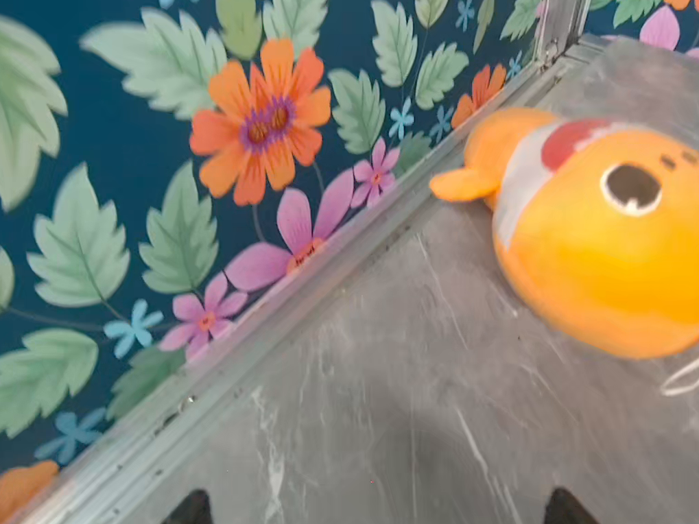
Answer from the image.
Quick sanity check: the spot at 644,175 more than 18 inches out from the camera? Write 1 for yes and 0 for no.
0
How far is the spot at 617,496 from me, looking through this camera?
8.0 inches
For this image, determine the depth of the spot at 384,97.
13.1 inches
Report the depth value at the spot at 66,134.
8.0 inches
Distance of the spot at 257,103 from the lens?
10.3 inches
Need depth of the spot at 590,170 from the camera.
7.8 inches
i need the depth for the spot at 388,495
8.6 inches
